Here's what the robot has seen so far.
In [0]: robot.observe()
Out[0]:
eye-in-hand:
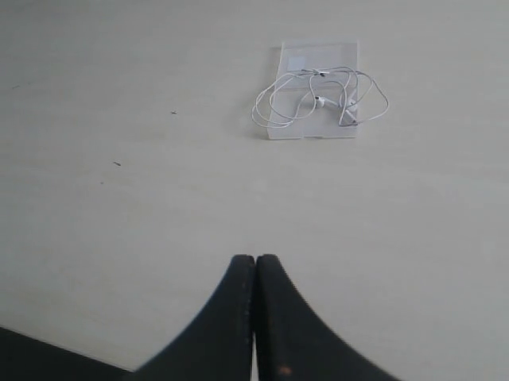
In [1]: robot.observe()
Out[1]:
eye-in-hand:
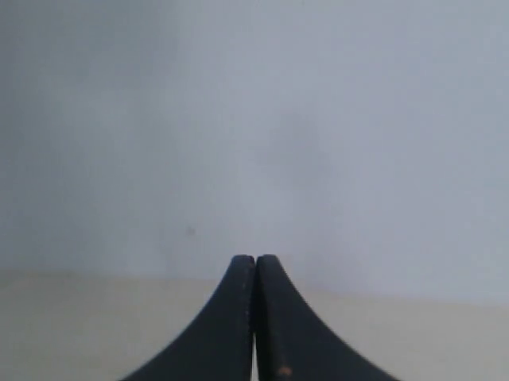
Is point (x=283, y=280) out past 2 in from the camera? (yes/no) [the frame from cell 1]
Yes.

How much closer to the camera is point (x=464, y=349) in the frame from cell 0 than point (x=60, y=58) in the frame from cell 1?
18.9 in.

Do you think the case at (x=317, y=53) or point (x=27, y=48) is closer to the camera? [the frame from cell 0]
The case at (x=317, y=53).

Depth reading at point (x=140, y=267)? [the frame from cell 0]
16.4 in.

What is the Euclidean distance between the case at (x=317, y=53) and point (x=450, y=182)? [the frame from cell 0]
10.6 in.

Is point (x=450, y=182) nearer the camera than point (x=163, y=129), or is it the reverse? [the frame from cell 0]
Point (x=450, y=182).

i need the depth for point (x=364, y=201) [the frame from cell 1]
29.1 in.

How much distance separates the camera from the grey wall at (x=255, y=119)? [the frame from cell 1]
29.5 in.

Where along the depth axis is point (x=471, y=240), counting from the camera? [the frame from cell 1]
27.6 in.

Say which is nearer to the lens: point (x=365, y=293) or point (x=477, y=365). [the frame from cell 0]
Point (x=477, y=365).

